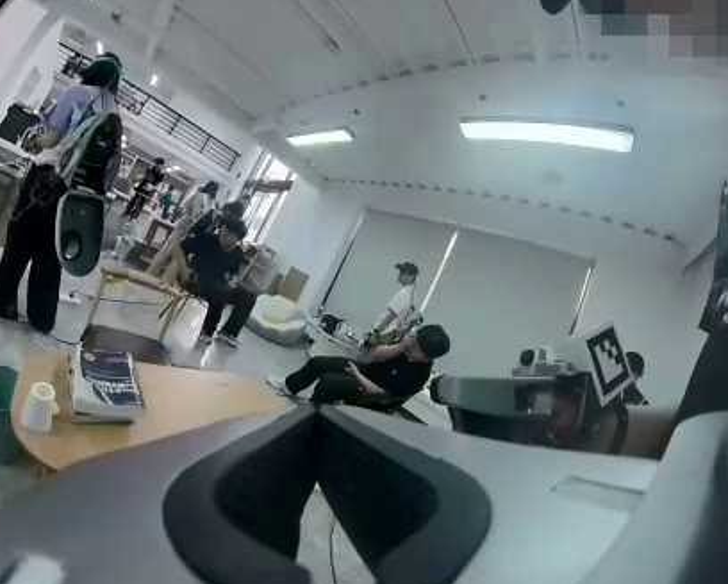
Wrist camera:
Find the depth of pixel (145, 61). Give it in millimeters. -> 2218 millimeters.
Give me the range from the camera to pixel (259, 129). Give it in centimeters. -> 367.3 centimeters.
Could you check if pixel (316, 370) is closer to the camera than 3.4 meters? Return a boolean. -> True
